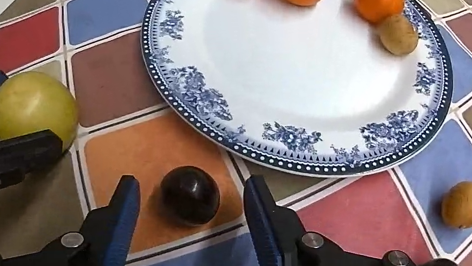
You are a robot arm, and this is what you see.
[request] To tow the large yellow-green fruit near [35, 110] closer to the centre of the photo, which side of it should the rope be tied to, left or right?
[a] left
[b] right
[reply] [b]
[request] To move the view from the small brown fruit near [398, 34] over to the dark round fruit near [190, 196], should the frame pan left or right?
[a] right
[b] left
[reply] [b]
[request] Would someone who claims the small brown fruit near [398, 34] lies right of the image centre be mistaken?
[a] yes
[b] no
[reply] [b]
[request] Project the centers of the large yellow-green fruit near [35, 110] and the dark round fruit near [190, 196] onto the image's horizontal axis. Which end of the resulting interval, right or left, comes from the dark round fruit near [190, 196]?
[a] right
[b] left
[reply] [a]
